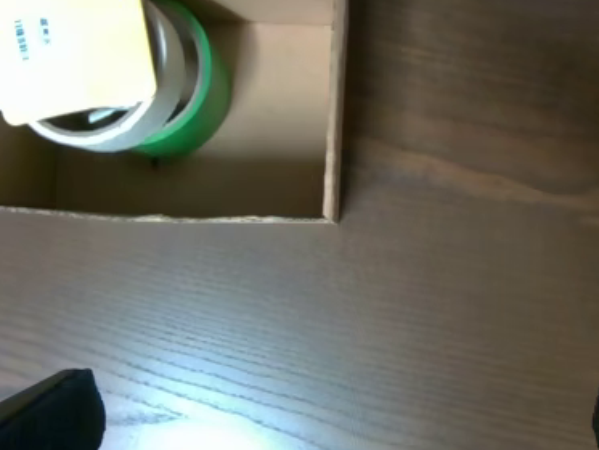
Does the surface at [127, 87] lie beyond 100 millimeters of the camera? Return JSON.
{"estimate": true}
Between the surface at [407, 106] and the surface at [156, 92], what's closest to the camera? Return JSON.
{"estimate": "surface at [156, 92]"}
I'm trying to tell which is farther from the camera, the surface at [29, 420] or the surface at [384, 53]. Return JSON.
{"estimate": "surface at [384, 53]"}
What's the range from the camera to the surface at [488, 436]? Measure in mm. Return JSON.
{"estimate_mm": 326}
